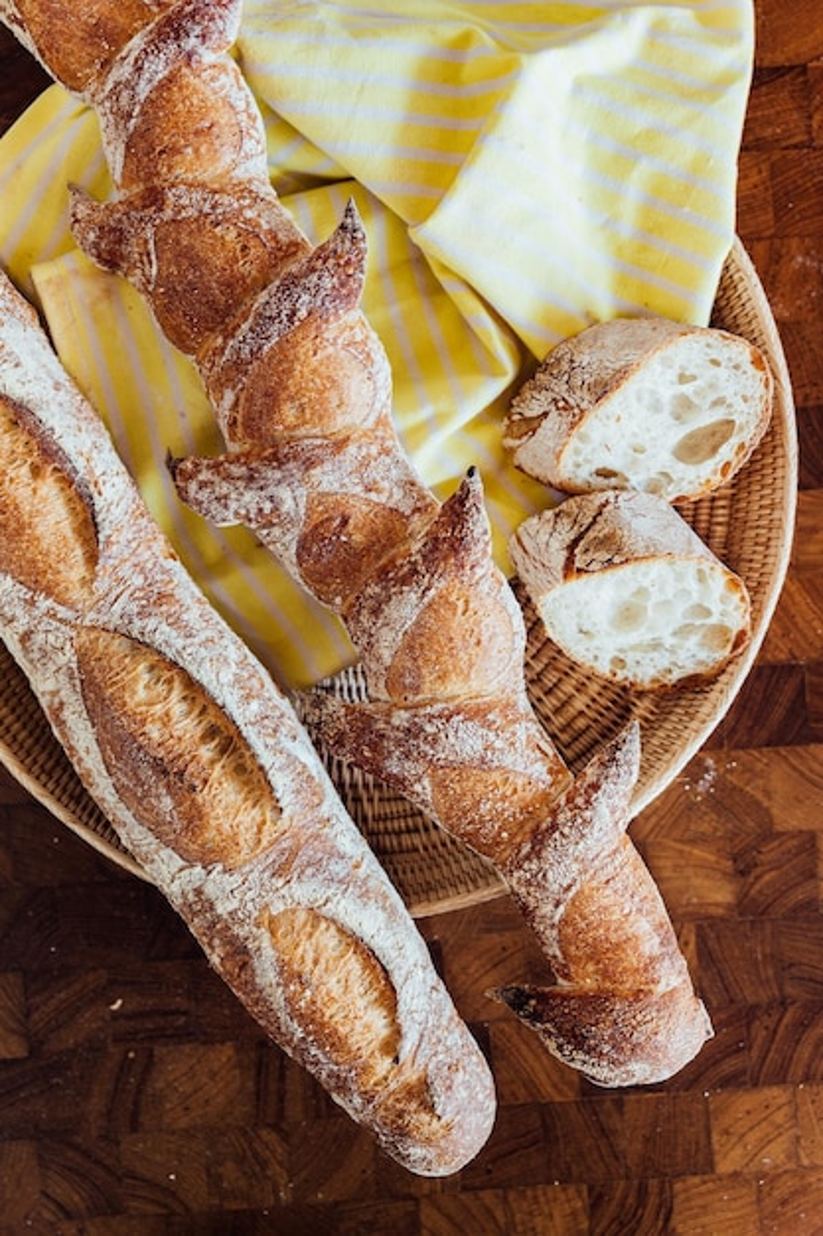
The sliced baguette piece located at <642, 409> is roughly 5.9 centimetres across.
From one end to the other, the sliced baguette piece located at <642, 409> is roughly 9.0 centimetres.
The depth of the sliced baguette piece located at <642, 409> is 63.2 centimetres.
